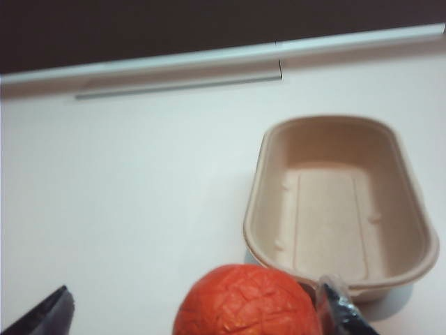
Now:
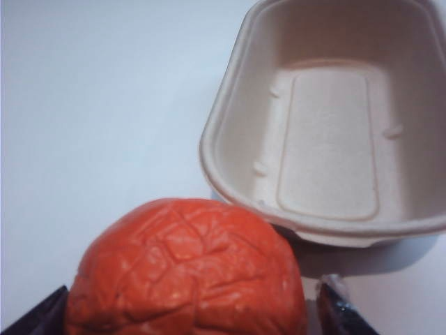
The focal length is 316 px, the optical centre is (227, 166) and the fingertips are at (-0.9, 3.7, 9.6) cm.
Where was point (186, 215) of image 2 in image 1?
[248, 273]
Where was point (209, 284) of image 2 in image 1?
[267, 312]
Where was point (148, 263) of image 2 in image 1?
[231, 301]
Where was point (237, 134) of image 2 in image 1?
[264, 219]
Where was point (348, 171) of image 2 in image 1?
[344, 246]
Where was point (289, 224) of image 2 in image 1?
[308, 282]
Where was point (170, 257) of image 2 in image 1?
[243, 298]
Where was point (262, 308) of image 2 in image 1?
[297, 328]
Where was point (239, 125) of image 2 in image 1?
[265, 213]
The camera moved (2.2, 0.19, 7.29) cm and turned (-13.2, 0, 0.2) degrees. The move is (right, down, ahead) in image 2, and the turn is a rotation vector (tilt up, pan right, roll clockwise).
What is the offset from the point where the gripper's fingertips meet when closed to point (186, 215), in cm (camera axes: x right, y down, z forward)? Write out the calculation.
Same point in image 1: (248, 273)
Lens distortion: small
Corrected for the turn = (248, 273) rotated by (13.2, 0, -0.2) degrees = (247, 196)
Parallax in x = 247 - 186 = 61 px
Pixels from centre = 247 - 227 = 20 px
Depth = (focal length * move right - pixels from centre * move ahead) / parallax = (316 * 2.2 - 20 * 7.29) / 61 = (695.2 - 145.8) / 61 = 549.4 / 61 = 9.0 cm
Right of the camera = (x - centre x) * depth / focal length = (186 - 227) * 9.0 / 316 = -1.2 cm
Down from the camera = (y - centre y) * depth / focal length = (215 - 166) * 9.0 / 316 = 1.4 cm
From the fingertips = (right, down, depth) - fingertips = (-1.2, 1.4, 9.0) - (-0.9, 3.7, 9.6) = (-0.3, -2.3, -0.6) cm
Is that point where the fingertips would close? no
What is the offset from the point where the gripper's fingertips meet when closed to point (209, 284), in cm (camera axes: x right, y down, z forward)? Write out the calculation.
Same point in image 1: (267, 312)
Lens distortion: small
Corrected for the turn = (267, 312) rotated by (13.2, 0, -0.2) degrees = (264, 231)
Parallax in x = 264 - 209 = 55 px
Pixels from centre = 264 - 227 = 37 px
Depth = (focal length * move right - pixels from centre * move ahead) / parallax = (316 * 2.2 - 37 * 7.29) / 55 = (695.2 - 269.73) / 55 = 425.47 / 55 = 7.7 cm
Right of the camera = (x - centre x) * depth / focal length = (209 - 227) * 7.7 / 316 = -0.4 cm
Down from the camera = (y - centre y) * depth / focal length = (284 - 166) * 7.7 / 316 = 2.9 cm
From the fingertips = (right, down, depth) - fingertips = (-0.4, 2.9, 7.7) - (-0.9, 3.7, 9.6) = (0.5, -0.8, -1.9) cm
Is that point where the fingertips would close? maybe
